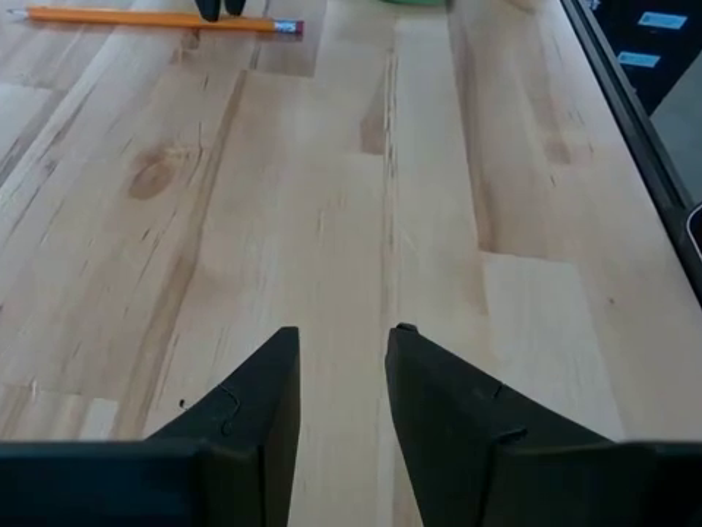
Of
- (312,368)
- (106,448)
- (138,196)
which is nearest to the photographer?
(106,448)

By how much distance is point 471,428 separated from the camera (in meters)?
0.067

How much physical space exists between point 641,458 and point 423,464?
0.050m

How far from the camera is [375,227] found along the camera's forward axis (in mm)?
215

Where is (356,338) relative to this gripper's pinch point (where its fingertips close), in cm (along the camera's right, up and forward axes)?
(0.2, -0.8, 7.0)

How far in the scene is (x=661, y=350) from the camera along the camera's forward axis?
0.644 feet

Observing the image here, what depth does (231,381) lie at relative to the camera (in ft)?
0.246

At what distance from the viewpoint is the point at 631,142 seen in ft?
0.914

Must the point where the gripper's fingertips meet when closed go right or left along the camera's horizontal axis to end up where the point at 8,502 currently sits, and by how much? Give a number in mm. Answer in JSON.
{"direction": "left", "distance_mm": 26}

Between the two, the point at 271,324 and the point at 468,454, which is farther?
the point at 271,324

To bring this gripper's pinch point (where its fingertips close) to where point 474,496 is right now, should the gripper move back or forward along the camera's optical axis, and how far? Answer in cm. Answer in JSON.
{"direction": "back", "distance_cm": 4.3}

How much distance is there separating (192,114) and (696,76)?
257.5cm

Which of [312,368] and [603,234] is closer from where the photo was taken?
[312,368]

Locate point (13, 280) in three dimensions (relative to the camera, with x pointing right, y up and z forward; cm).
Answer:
(-13.2, -0.7, 17.2)

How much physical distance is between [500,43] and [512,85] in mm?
50

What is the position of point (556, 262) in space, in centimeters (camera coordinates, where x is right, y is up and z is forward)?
(9.0, 0.0, 21.7)

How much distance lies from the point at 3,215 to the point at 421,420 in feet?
0.653

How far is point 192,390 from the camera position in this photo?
0.158 m

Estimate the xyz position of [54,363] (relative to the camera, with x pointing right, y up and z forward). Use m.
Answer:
(-0.104, -0.035, 0.156)

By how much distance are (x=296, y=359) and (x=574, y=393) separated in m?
0.133

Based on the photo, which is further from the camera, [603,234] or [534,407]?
[603,234]

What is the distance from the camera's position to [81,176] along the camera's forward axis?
21.0cm

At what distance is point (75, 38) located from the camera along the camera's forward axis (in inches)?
10.89

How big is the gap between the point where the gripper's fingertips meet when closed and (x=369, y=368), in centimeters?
6.6

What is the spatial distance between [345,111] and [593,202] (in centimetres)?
13.5

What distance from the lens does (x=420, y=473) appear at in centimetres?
8.6

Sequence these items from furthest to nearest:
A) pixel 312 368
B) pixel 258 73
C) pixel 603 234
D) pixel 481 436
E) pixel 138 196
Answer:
1. pixel 258 73
2. pixel 603 234
3. pixel 138 196
4. pixel 312 368
5. pixel 481 436
